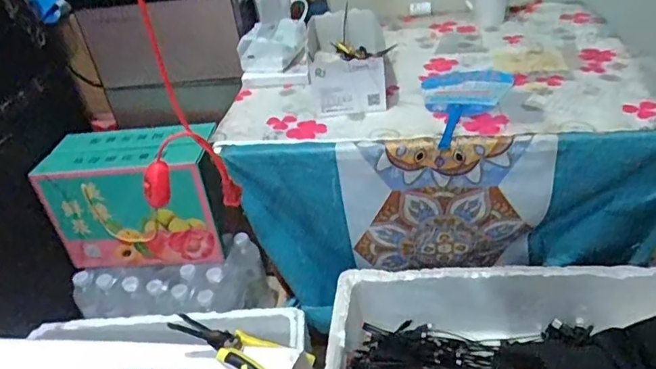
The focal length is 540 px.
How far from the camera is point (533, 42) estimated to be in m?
1.014

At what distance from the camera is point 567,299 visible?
0.883 metres

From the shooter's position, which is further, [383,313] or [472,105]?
[383,313]

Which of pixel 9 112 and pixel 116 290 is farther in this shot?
pixel 116 290

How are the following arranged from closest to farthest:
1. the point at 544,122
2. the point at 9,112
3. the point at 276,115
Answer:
the point at 544,122
the point at 276,115
the point at 9,112

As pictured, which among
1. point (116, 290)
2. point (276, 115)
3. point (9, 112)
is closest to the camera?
point (276, 115)

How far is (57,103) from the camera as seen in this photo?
106.1 cm

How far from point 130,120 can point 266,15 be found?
374 mm

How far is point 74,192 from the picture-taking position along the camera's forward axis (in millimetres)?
984

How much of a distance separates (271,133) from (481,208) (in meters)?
0.351

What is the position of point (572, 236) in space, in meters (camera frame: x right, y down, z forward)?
(0.419, 0.090, 0.921)

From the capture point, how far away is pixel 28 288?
1040mm

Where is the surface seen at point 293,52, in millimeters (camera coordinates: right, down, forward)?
(-63, -246, 998)

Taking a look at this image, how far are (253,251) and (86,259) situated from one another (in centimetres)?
33.2

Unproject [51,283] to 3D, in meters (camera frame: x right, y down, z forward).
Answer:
(-0.546, 0.196, 1.059)

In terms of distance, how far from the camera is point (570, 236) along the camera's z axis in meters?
0.922

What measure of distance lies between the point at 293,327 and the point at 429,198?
32.1cm

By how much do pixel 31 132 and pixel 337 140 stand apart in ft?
2.009

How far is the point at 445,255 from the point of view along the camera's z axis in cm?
93.0

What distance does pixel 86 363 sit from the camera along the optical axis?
1.810ft

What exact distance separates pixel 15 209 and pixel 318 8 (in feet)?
2.325

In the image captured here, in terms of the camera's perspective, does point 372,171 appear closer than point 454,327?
Yes

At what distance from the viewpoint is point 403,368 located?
2.514ft
